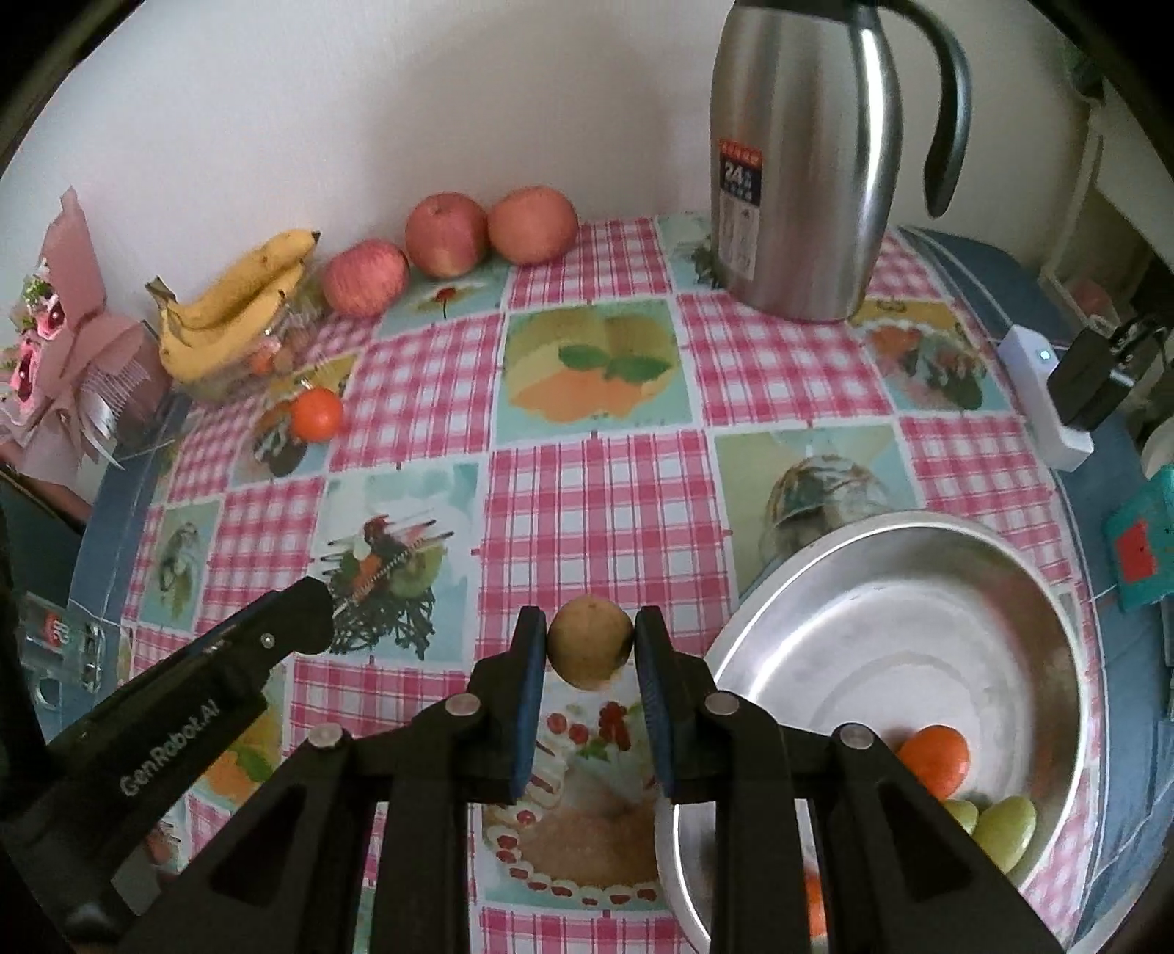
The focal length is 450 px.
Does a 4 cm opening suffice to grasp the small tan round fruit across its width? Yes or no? yes
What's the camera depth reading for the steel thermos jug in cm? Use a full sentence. Looking through the camera, the steel thermos jug is about 17.5 cm away.
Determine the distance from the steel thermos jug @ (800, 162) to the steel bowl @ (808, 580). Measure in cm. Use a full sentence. The distance of the steel thermos jug from the steel bowl is about 22.4 cm.
